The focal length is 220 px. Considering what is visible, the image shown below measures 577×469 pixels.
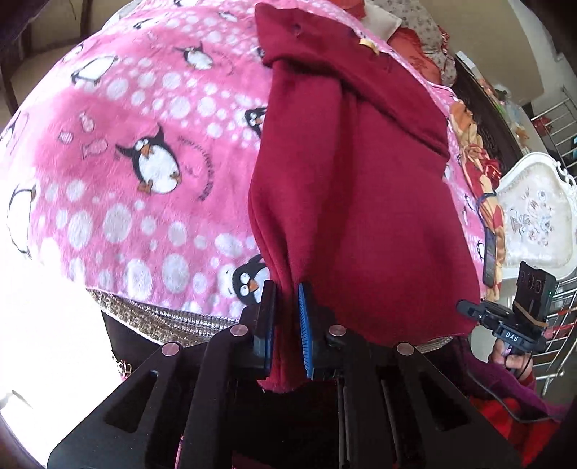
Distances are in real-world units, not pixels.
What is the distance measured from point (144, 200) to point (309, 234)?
109 mm

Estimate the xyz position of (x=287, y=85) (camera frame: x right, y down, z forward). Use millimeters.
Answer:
(2, -160, 198)

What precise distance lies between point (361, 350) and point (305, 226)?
3.60 inches

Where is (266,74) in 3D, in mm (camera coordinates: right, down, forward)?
(-22, -189, 209)

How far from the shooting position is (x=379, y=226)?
19.8 centimetres

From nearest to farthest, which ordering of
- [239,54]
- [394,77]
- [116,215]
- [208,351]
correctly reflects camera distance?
1. [208,351]
2. [116,215]
3. [239,54]
4. [394,77]

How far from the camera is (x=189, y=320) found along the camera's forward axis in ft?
0.422

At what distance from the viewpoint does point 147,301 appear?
0.109 metres

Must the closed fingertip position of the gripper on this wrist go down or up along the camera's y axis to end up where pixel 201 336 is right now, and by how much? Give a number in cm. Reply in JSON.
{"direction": "down", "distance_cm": 3.1}

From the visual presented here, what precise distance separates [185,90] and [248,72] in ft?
0.271

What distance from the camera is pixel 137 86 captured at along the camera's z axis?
12.4cm

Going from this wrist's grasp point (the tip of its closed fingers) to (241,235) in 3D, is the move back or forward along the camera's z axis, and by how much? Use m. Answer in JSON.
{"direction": "forward", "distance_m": 0.021}

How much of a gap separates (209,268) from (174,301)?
0.102ft

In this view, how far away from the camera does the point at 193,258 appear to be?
129 mm

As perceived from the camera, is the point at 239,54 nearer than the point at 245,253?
No

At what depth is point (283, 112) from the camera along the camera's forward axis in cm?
18.5

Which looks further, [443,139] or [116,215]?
[443,139]

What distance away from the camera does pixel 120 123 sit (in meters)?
0.115

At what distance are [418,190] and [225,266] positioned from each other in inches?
9.60

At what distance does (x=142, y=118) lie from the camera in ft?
0.417

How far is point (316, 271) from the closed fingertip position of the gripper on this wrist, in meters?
0.033

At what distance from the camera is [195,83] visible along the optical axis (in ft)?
0.517

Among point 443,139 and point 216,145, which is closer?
point 216,145

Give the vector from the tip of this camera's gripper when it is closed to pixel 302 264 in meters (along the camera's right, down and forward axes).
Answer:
(0.010, -0.018, 0.000)

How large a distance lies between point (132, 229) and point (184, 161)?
6.2 cm

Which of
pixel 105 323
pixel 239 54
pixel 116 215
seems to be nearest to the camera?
pixel 116 215

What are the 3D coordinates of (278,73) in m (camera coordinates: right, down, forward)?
(-0.008, -0.178, 0.197)
